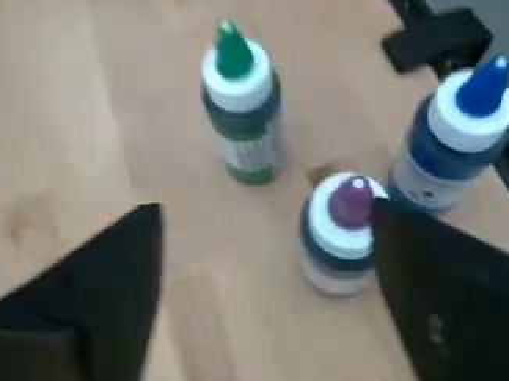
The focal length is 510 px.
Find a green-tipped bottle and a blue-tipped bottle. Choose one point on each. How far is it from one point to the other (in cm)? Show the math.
Green-tipped bottle: at (241, 93), depth ≈ 19.0 cm
Blue-tipped bottle: at (465, 116), depth ≈ 17.5 cm
Offset in the image plane ≈ 7.7 cm
Depth offset = 19.0 − 17.5 = 1.5 cm
Distance = √(offset in the image plane² + depth offset²) = √(7.7² + 1.5²) = 7.8 cm
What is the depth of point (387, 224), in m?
0.098
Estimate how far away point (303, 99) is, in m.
0.290
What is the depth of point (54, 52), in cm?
33.3
